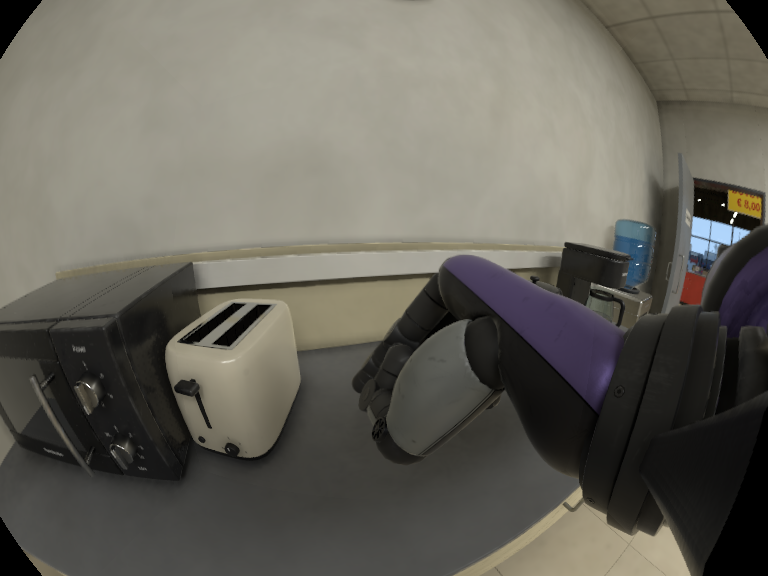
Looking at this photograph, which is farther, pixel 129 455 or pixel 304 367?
pixel 304 367

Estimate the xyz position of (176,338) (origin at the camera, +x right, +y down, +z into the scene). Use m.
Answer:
(-0.314, 0.076, 0.318)

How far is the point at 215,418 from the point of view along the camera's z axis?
0.972ft

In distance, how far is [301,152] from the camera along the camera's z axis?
563 millimetres

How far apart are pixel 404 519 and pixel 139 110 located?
0.981 metres

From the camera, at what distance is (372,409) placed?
0.611 ft

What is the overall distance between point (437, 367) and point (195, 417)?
38.2 centimetres

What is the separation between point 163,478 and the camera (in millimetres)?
227

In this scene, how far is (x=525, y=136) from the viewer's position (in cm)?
78.0

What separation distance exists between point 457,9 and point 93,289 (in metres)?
1.258

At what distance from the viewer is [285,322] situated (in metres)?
0.455

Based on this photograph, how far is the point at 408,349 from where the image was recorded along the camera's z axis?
21.7cm

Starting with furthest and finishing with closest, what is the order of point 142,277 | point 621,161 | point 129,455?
point 621,161 → point 142,277 → point 129,455

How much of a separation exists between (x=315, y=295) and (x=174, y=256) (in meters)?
0.374

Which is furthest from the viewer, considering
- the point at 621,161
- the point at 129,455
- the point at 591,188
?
the point at 621,161

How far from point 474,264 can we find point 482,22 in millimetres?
1081

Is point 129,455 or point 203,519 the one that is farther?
point 203,519

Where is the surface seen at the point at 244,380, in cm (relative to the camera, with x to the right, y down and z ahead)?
(-18.2, 12.1, 30.5)

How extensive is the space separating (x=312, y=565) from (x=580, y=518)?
4.706 feet

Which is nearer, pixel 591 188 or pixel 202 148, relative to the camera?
pixel 202 148

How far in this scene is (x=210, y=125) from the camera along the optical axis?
1.506ft

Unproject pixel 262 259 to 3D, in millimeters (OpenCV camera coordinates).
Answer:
(-274, -64, 563)

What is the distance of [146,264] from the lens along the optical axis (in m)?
0.474
